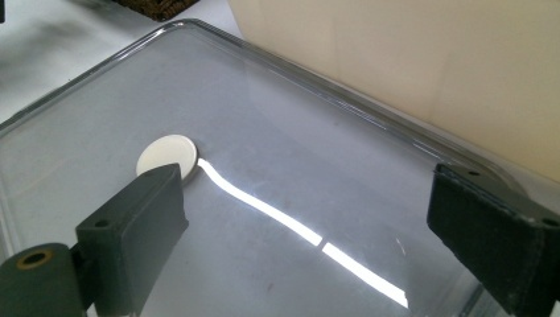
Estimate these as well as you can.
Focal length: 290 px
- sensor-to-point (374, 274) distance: 4 in
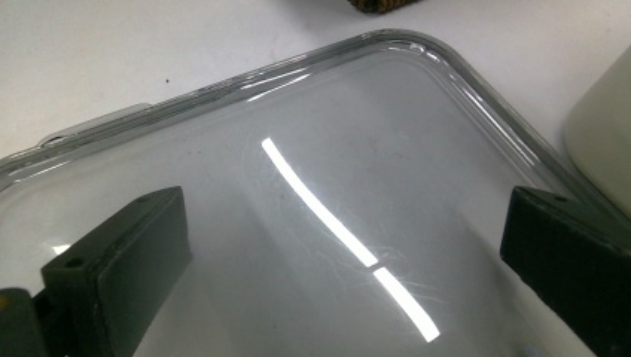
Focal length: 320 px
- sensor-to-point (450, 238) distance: 4 in
